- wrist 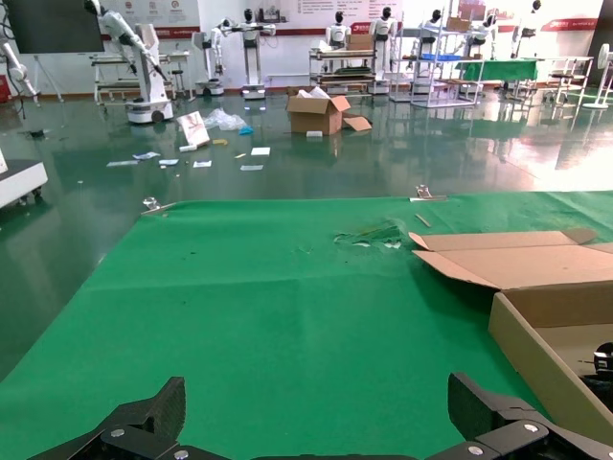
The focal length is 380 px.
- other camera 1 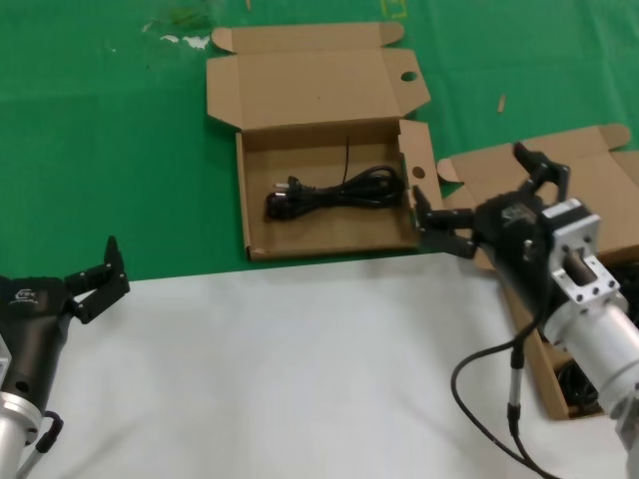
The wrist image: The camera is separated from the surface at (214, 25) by 16.9 ft.
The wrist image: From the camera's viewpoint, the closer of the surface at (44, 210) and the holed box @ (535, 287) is the holed box @ (535, 287).
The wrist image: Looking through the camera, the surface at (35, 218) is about 8.0 ft away.
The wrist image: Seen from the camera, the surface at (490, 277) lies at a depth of 1.5 ft.
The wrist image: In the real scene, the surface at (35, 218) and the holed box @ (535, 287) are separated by 9.4 ft, point to point.
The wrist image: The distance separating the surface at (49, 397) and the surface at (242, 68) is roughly 19.0 ft.
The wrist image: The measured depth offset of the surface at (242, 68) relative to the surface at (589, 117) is 3.8 ft.
